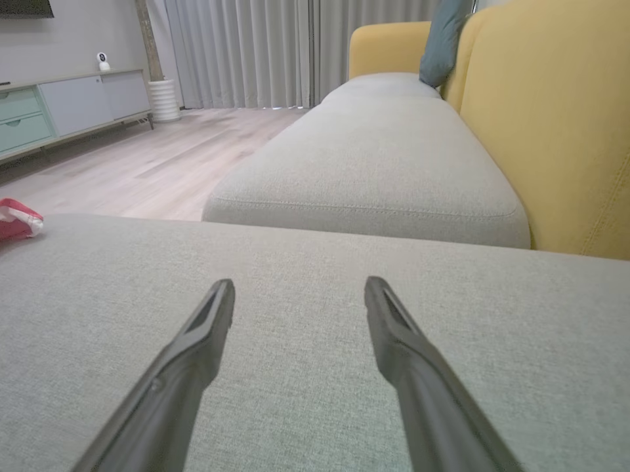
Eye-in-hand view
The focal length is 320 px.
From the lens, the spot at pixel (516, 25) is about 31.2 in away.
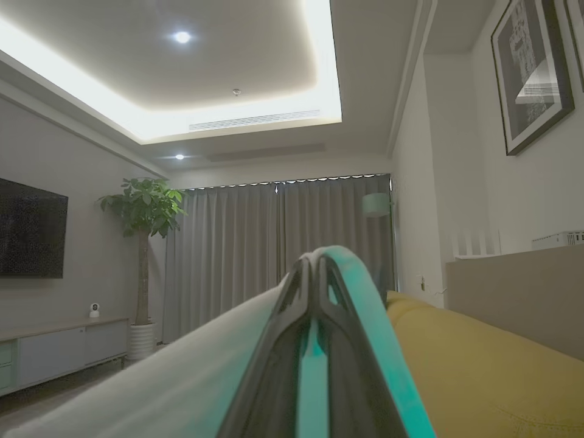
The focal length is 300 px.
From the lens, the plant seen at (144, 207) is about 135.2 in away.
